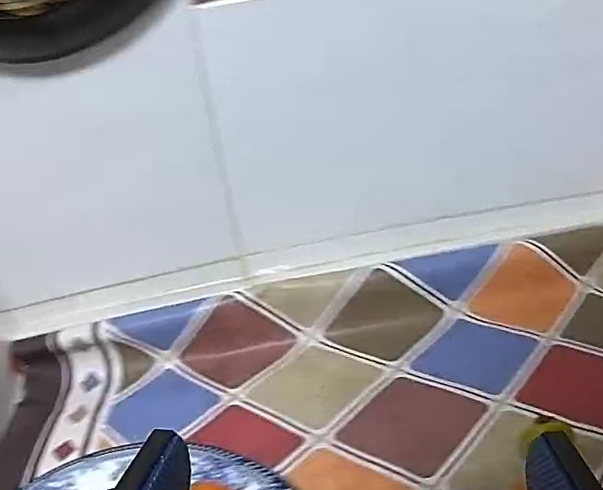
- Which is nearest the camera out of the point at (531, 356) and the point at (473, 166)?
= point at (531, 356)
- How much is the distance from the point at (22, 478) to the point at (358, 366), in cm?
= 24.1
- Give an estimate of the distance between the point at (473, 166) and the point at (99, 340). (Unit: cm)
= 31.0
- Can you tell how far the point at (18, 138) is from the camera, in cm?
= 36.1
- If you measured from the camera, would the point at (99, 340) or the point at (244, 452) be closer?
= point at (244, 452)
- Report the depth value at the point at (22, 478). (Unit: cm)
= 30.7
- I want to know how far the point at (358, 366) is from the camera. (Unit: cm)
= 36.4
